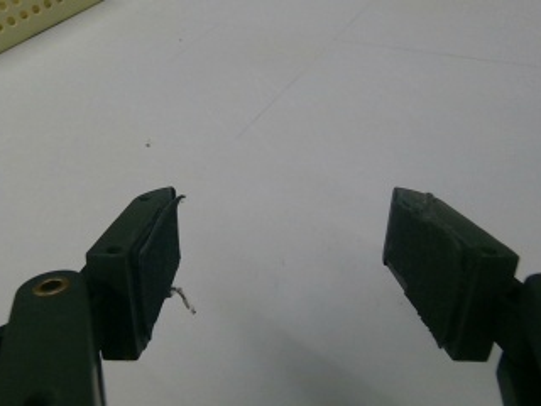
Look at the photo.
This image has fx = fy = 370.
larger camera distance the surface at x=34, y=75 or the surface at x=445, y=268: the surface at x=34, y=75
the surface at x=224, y=288 z-depth: 17 cm
the surface at x=2, y=159 z-depth: 25 cm
the surface at x=203, y=137/the surface at x=523, y=239 farther from lens: the surface at x=203, y=137
estimated 3D distance, the surface at x=224, y=288 to the surface at x=499, y=49: 26 cm
measured depth of the surface at x=499, y=49: 27 cm
